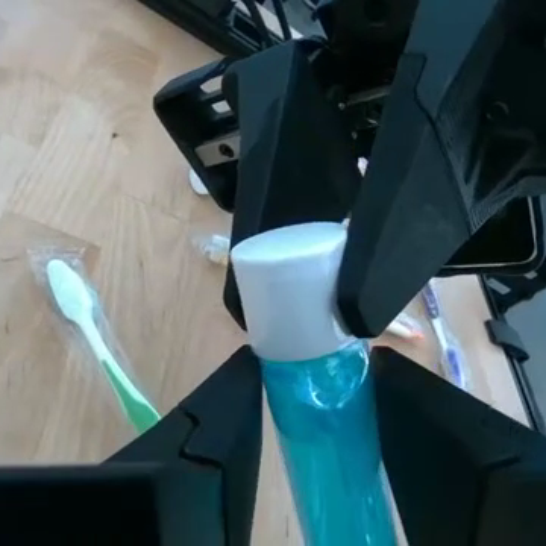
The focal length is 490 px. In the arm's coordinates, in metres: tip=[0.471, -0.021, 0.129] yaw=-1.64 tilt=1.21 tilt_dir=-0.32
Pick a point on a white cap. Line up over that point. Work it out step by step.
White cap: pixel (285, 260)
Going straight down, the gripper lands at: (316, 363)
Offset right in the picture: about -0.025 m
Offset up in the picture: about -0.003 m
Picture right, in the arm's axes = (cos(yaw), sin(yaw)) = (cos(-1.64), sin(-1.64)) = (-0.069, -0.998)
Picture up, in the arm's axes = (-sin(yaw), cos(yaw)) = (0.998, -0.069)
Move = offset right * picture right + offset up * picture up = -0.025 * (-0.069, -0.998) + (-0.003) * (0.998, -0.069) = (-0.001, 0.025) m
Goal = tip + move = (0.471, -0.021) + (-0.001, 0.025) = (0.470, 0.004) m
Distance to move = sqrt((-0.001)^2 + 0.025^2) = 0.025 m
Lined up before moving (within 0.02 m)? 0.025 >= 0.02, so no
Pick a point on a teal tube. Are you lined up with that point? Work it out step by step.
Teal tube: pixel (319, 389)
Going straight down, the gripper lands at: (316, 363)
Offset right in the picture: about -0.009 m
Offset up in the picture: about -0.017 m
Picture right, in the arm's axes = (cos(yaw), sin(yaw)) = (cos(-1.64), sin(-1.64)) = (-0.069, -0.998)
Picture up, in the arm's axes = (-sin(yaw), cos(yaw)) = (0.998, -0.069)
Move = offset right * picture right + offset up * picture up = -0.009 * (-0.069, -0.998) + (-0.017) * (0.998, -0.069) = (-0.016, 0.010) m
Goal = tip + move = (0.471, -0.021) + (-0.016, 0.010) = (0.455, -0.011) m
Distance to move = sqrt((-0.016)^2 + 0.010^2) = 0.019 m
Lined up (within 0.02 m)? 0.019 < 0.02, so yes
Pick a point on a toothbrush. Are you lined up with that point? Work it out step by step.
Toothbrush: pixel (70, 290)
Going straight down, the gripper lands at: (316, 363)
Offset right in the picture: about -0.047 m
Offset up in the picture: about 0.087 m
Picture right, in the arm's axes = (cos(yaw), sin(yaw)) = (cos(-1.64), sin(-1.64)) = (-0.069, -0.998)
Picture up, in the arm's axes = (-sin(yaw), cos(yaw)) = (0.998, -0.069)
Move = offset right * picture right + offset up * picture up = -0.047 * (-0.069, -0.998) + 0.087 * (0.998, -0.069) = (0.090, 0.041) m
Goal = tip + move = (0.471, -0.021) + (0.090, 0.041) = (0.561, 0.020) m
Distance to move = sqrt(0.090^2 + 0.041^2) = 0.099 m
Lined up (within 0.02 m)? 0.099 >= 0.02, so no
